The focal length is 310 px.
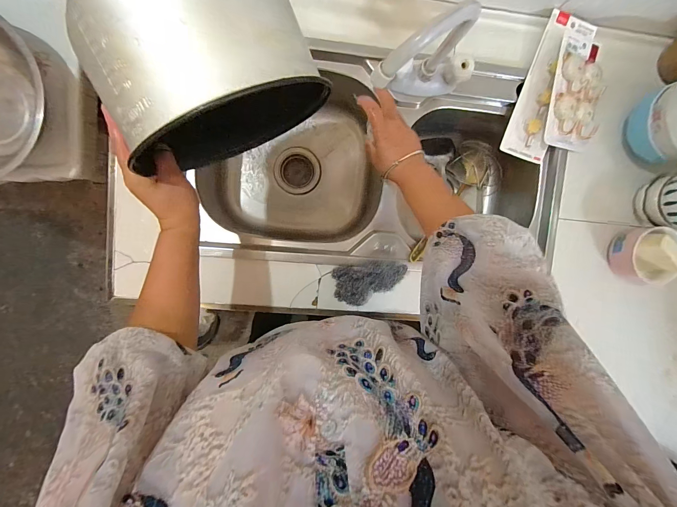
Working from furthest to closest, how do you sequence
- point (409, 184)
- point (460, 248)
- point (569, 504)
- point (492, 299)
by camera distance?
point (409, 184)
point (460, 248)
point (492, 299)
point (569, 504)

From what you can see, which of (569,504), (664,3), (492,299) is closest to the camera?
(569,504)

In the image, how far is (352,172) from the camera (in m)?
0.74

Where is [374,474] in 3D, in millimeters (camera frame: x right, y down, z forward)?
(23, 141, 197)

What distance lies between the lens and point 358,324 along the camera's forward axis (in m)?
0.34

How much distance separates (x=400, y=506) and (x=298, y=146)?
0.70 metres

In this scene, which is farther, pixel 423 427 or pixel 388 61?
pixel 388 61

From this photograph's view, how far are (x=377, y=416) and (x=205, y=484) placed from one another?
0.400 ft

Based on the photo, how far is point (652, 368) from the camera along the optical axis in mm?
658

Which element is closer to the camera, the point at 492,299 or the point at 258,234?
the point at 492,299

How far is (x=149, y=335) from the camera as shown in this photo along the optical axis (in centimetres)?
33.0

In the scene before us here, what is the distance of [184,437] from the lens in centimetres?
23.7

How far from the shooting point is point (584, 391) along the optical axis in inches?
8.57

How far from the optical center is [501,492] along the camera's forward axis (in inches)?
6.98

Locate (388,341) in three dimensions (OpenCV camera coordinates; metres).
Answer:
(0.048, 0.085, 0.296)

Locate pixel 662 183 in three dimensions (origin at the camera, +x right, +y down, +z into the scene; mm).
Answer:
(587, -126, 557)

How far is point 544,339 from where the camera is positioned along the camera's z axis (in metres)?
0.27

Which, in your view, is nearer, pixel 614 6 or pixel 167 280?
pixel 167 280

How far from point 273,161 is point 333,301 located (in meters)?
0.37

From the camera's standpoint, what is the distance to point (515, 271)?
1.110ft

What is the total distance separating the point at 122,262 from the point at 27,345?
1.23 meters

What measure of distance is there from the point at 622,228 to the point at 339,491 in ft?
2.35

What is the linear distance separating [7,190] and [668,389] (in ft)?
7.11
